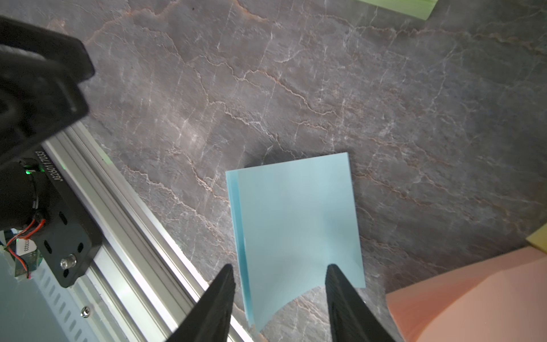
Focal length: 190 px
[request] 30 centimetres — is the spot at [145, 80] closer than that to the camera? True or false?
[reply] True.
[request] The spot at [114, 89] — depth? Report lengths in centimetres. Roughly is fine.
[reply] Around 19 centimetres.
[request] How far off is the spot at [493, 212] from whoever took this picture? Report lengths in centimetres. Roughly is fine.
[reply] Around 11 centimetres.
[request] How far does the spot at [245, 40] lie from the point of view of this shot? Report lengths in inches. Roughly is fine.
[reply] Around 6 inches.
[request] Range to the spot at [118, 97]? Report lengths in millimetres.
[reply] Around 189 millimetres.
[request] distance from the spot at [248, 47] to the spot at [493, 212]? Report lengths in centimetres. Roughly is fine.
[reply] Around 18 centimetres.
